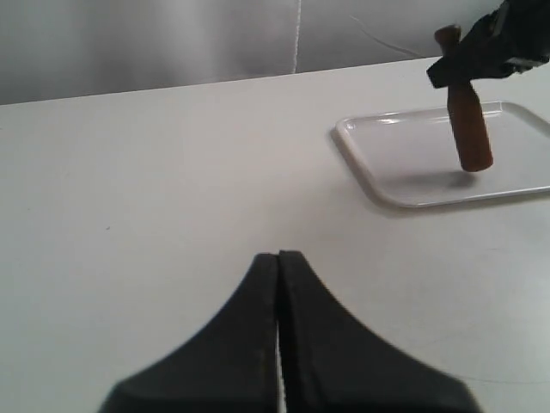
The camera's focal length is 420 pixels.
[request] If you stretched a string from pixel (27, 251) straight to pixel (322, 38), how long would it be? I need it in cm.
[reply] Roughly 52.2 centimetres.
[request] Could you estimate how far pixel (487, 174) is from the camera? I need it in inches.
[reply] The depth is 16.9 inches.
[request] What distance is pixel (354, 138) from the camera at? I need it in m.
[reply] The camera is 0.507 metres from pixel (354, 138).
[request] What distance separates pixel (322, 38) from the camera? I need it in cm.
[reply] I'd estimate 69.4 centimetres.
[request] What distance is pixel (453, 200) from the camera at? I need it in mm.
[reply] It's roughly 402 millimetres from the lens.
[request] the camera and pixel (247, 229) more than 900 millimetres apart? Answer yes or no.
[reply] no
